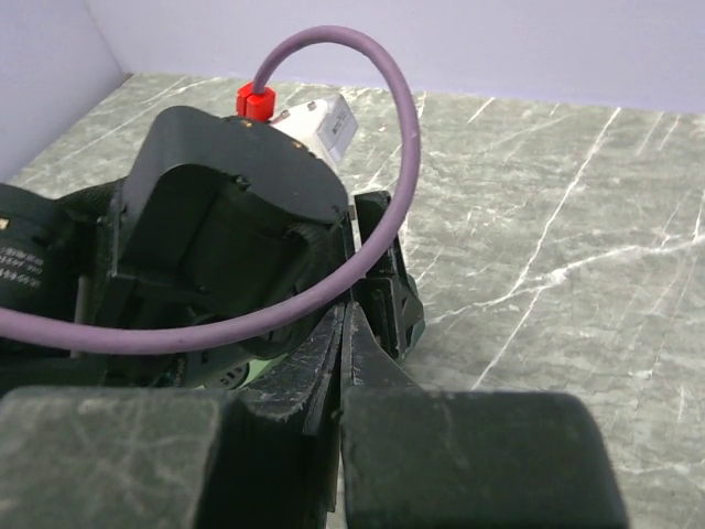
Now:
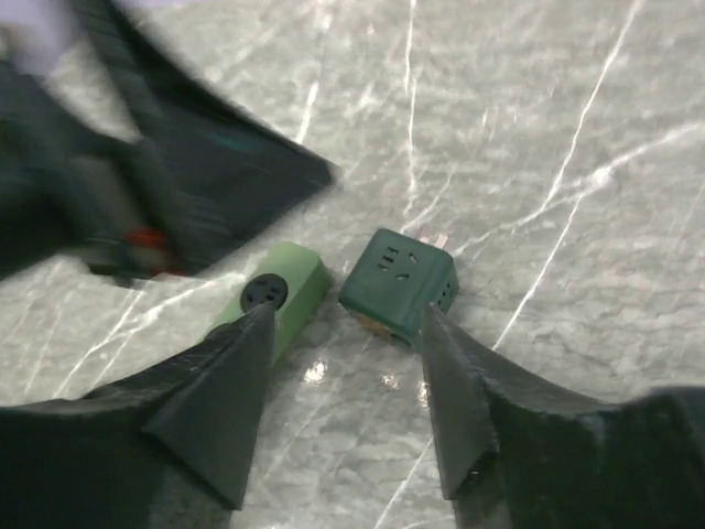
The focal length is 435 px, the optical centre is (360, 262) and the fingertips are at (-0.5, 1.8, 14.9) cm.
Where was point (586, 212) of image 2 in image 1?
[544, 302]
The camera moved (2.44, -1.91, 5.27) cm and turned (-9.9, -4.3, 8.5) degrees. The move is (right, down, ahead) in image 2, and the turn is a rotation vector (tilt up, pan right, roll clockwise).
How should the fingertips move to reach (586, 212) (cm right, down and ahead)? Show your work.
In image 1: (544, 302)
Lens distortion: small
With the camera's turn undone = (544, 302) rotated by (9.9, 4.3, -8.5) degrees = (583, 196)
Disparity in y = 196 - 212 = -16 px
Pixels from centre = 196 - 262 = -66 px
Depth = (focal length * move down - pixels from centre * move ahead) / disparity = (435 * (-1.91) - (-66) * 5.27) / (-16) = (-830.85 - (-347.82)) / (-16) = -483.03 / (-16) = 30.2 cm
Right of the camera = (x - centre x) * depth / focal length = (586 - 360) * 30.2 / 435 = 15.7 cm
Down from the camera = (y - centre y) * depth / focal length = (212 - 262) * 30.2 / 435 = -3.5 cm
Offset = (right, down, depth) - fingertips = (15.7, -3.5, 30.2) - (-0.5, 1.8, 14.9) = (16.2, -5.3, 15.3) cm
Would the fingertips close on that exact spot? no
